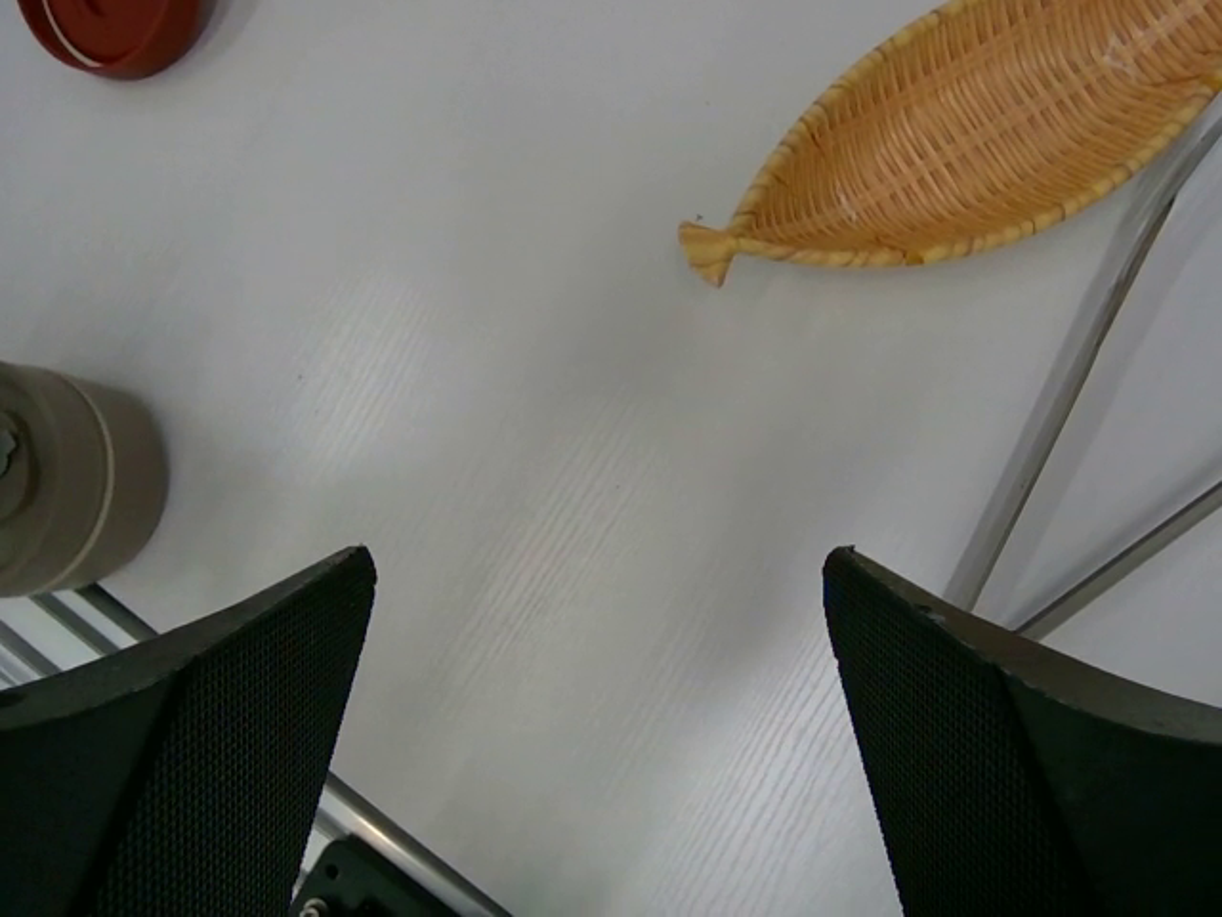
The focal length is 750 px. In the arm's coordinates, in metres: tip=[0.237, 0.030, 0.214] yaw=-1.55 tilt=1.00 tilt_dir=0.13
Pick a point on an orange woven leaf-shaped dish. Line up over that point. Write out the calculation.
Orange woven leaf-shaped dish: pixel (1003, 113)
Spot straight below the gripper: (670, 559)
Gap right in the picture ≈ 0.150 m
Gap up in the picture ≈ 0.195 m
Picture right, in the arm's axes = (cos(yaw), sin(yaw)) = (cos(-1.55), sin(-1.55)) = (0.021, -1.000)
Picture up, in the arm's axes = (-sin(yaw), cos(yaw)) = (1.000, 0.021)
Move = gap right × picture right + gap up × picture up = 0.150 × (0.021, -1.000) + 0.195 × (1.000, 0.021) = (0.198, -0.146) m
New position = tip + move = (0.237, 0.030) + (0.198, -0.146) = (0.435, -0.116) m
Distance to move = √(0.198² + (-0.146)²) = 0.246 m
Lined up to begin with (within 0.02 m)? 0.246 ≥ 0.02, so no
